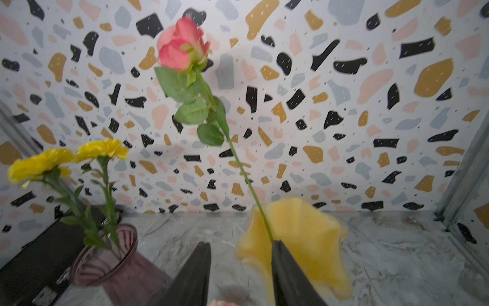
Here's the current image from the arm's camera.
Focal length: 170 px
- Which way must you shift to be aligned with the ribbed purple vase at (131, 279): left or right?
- From what I can see, left.
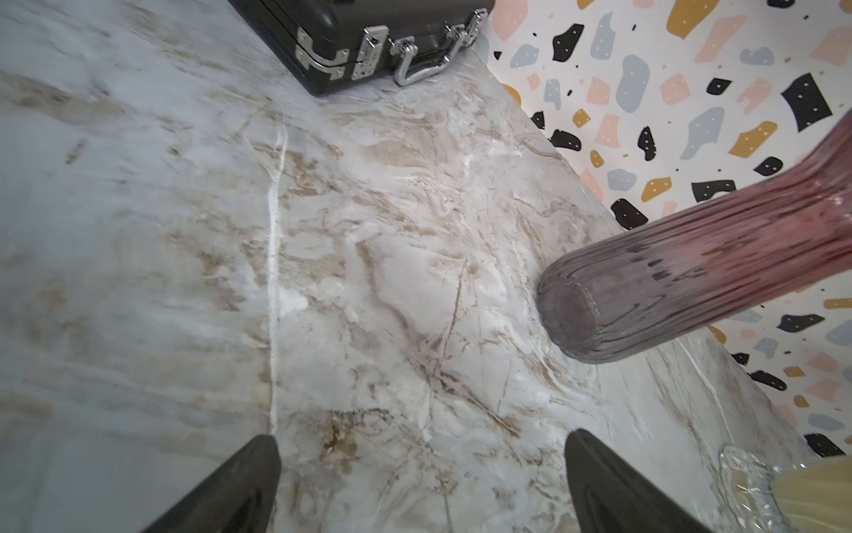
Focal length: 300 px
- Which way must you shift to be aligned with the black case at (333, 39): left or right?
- From what I can see, left.
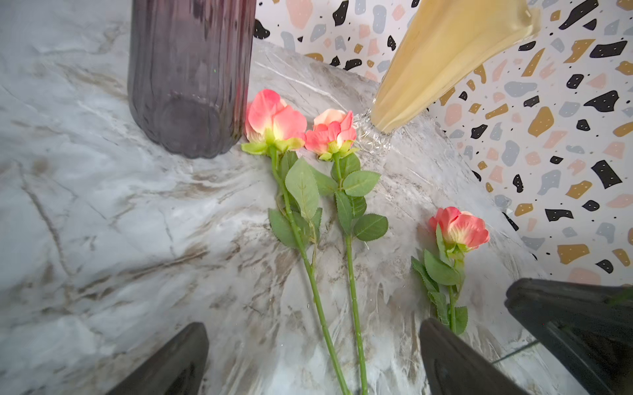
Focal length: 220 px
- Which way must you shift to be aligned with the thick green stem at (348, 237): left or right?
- From what I can see, right.
